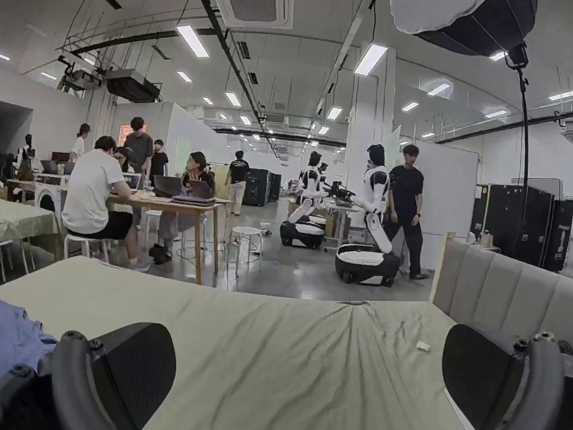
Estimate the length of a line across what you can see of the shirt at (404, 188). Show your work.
Real size ≈ 60.8 cm
Opposite edges: (402, 217), (407, 168)
Size in the image = √((407 − 402)² + (217 − 168)²) = 49 px
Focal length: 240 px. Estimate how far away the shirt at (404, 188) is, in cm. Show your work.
Depth = focal length × real size / size in the image = 240 × 60.8 / 49 = 297.8 cm
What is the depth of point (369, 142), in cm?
579.1
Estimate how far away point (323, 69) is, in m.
6.560
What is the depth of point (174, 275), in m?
1.999
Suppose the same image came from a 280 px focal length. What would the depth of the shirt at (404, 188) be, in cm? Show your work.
Depth = focal length × real size / size in the image = 280 × 60.8 / 49 = 347.4 cm
